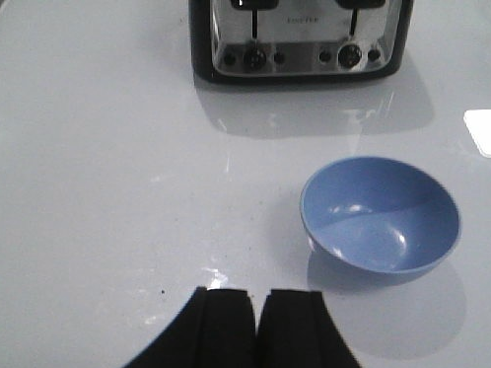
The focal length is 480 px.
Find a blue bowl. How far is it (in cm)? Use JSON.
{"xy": [375, 212], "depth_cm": 47.0}
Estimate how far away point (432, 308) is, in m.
0.411
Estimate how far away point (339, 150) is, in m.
0.543
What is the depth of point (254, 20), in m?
0.546
